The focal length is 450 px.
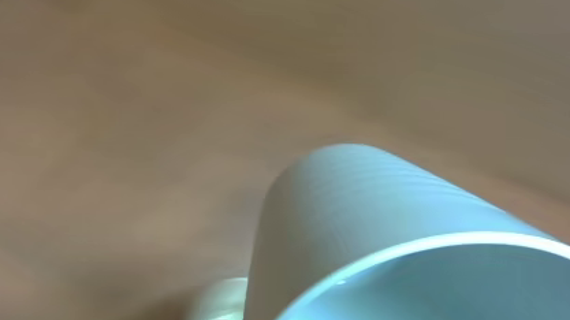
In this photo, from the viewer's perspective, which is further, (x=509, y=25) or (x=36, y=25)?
(x=36, y=25)

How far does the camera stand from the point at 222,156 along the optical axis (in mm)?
598

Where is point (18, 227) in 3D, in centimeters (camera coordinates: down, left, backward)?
(8.0, 31.5, -49.3)

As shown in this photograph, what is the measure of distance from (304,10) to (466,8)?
169mm

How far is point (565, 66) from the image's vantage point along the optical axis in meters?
0.49

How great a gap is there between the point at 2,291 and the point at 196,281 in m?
0.22

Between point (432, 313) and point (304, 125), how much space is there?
0.52 m

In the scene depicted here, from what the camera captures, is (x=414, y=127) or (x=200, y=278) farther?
(x=414, y=127)

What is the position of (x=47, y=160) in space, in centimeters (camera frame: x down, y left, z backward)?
(0.1, 30.2, -53.9)

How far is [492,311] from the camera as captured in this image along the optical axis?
125 millimetres

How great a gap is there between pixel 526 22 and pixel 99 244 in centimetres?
51.6

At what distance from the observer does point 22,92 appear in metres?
0.57

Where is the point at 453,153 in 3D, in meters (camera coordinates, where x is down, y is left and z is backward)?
(-0.008, -0.239, -0.662)

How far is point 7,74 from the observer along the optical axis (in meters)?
0.58

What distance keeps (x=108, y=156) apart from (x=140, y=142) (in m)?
0.04

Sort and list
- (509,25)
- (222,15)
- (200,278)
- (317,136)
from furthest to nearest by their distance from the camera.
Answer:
(317,136)
(222,15)
(200,278)
(509,25)

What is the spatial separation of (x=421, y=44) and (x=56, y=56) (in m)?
0.48

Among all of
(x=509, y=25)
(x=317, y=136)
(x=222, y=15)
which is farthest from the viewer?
(x=317, y=136)

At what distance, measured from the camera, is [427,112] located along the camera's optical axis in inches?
23.91

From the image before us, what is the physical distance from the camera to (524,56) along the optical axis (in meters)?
0.50

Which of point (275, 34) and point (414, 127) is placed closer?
point (275, 34)

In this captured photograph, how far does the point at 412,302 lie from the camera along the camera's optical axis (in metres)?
0.14

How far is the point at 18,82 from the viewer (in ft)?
1.90
